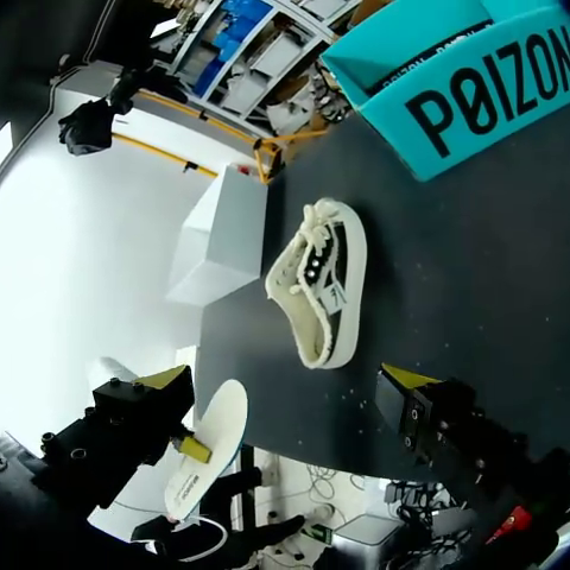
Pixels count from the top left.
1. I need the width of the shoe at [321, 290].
Maybe 13.8 centimeters.
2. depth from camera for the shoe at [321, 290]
31.5 centimeters from the camera.
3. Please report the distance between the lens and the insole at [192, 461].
Roughly 26.3 centimeters from the viewpoint.
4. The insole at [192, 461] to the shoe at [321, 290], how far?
Around 29.7 centimeters.
